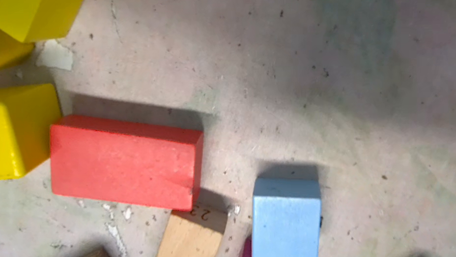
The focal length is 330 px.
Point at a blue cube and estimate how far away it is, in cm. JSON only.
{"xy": [287, 202], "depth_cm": 13.6}
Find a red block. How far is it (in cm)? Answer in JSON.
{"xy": [113, 160], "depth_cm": 13.5}
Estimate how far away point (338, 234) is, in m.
0.155
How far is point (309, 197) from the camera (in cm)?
13.7
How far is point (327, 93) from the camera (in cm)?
14.0
